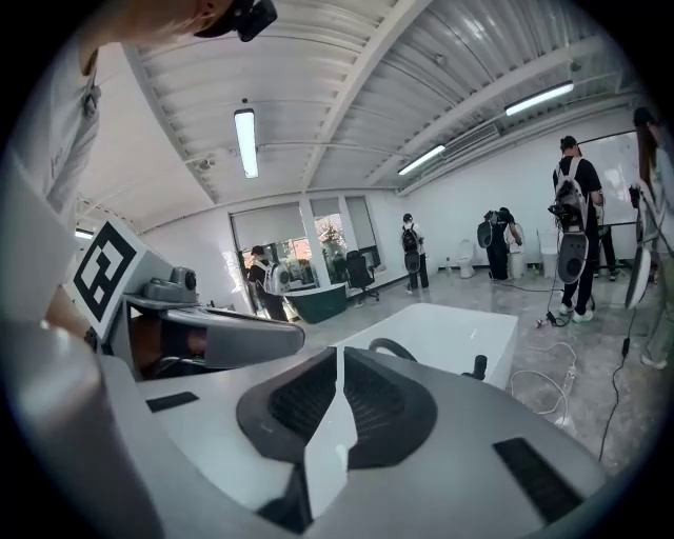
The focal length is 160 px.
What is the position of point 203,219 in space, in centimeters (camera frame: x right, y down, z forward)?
(-272.4, -103.4, 248.9)

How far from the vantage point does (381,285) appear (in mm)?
4147

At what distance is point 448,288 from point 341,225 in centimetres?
274.3

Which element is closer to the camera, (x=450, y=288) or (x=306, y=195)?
(x=450, y=288)

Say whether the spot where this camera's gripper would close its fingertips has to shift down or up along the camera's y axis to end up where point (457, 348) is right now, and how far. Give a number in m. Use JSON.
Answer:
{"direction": "down", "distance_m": 0.339}

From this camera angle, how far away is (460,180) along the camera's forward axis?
9.281ft

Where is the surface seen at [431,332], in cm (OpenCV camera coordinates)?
(58.1, 39.1, 90.3)

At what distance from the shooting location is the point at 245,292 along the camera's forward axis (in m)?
2.82

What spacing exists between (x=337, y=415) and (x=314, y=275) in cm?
305.9

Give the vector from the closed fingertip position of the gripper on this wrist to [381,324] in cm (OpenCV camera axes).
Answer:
(28.2, 30.7, 91.4)

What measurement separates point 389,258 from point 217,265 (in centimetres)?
407.2

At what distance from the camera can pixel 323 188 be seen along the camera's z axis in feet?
11.16

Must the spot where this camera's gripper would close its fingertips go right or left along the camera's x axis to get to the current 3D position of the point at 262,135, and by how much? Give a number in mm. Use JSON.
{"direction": "left", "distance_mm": 985}

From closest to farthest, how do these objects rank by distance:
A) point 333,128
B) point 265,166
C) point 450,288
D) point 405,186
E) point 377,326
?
1. point 377,326
2. point 333,128
3. point 265,166
4. point 450,288
5. point 405,186

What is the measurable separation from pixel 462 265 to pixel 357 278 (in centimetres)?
235.8

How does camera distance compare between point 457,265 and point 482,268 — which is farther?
point 457,265

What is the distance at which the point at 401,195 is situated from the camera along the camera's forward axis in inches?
168.89

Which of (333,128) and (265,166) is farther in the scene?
(265,166)

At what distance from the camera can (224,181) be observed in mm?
2132

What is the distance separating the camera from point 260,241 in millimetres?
3099

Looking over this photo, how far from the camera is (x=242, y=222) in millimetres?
2929

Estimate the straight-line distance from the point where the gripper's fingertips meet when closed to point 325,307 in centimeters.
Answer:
283.7

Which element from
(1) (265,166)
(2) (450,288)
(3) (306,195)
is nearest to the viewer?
(1) (265,166)

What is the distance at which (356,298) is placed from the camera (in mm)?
3702

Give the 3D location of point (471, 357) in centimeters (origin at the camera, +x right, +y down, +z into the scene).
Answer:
(57.5, 38.0, 53.0)

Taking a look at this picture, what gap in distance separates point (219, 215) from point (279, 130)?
2.09 meters

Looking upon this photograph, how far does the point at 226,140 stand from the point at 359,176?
2843 mm
